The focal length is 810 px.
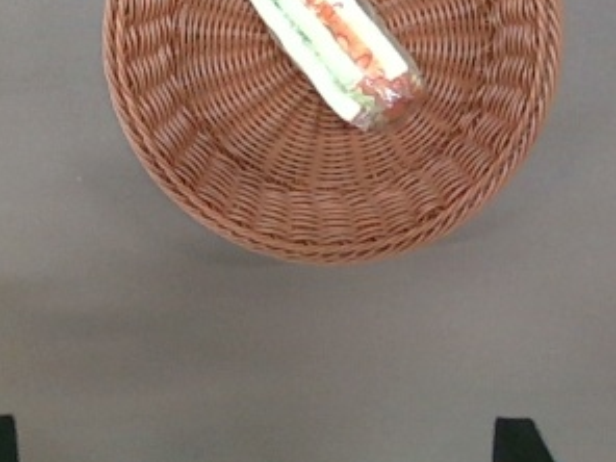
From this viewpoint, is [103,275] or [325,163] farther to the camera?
[103,275]

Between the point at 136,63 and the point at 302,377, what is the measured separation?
0.277 m

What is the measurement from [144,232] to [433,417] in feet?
0.891

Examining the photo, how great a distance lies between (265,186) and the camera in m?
0.579

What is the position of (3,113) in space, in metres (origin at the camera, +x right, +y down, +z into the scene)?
(-0.219, -0.085, 0.579)

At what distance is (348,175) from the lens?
0.580m

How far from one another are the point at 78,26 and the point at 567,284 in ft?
1.339

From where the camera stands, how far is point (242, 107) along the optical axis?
56.6cm

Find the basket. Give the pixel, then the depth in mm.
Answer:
(171, 107), 553 mm

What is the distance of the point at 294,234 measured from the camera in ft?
1.837

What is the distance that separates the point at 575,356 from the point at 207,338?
28.9 centimetres

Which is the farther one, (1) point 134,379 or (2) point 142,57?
(1) point 134,379

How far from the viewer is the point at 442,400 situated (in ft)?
2.136

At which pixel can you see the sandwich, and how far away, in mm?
(325, 19), 462 mm

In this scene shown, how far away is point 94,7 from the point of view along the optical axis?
1.818 feet

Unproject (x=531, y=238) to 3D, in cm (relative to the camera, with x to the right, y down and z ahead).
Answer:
(16.9, 0.5, 60.7)

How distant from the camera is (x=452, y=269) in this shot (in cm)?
61.5

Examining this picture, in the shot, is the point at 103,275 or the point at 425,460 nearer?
the point at 103,275

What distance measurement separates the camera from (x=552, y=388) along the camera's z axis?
647mm
